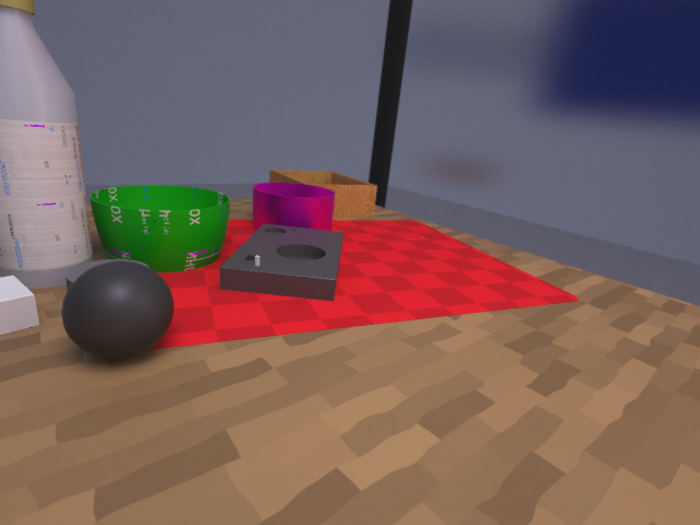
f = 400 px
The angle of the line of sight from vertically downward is 71°.
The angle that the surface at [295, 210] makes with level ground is 89°.
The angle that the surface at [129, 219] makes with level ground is 87°.
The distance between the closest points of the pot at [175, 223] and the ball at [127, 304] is 9.4 centimetres.
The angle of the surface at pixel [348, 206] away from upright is 0°.
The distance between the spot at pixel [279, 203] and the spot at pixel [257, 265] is 15.7 centimetres.
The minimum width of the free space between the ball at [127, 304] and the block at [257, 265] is 7.8 centimetres.
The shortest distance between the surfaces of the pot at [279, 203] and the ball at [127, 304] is 24.4 centimetres.
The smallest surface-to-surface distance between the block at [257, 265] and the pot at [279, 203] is 1.0 centimetres.
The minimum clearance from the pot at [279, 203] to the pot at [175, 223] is 6.7 centimetres.
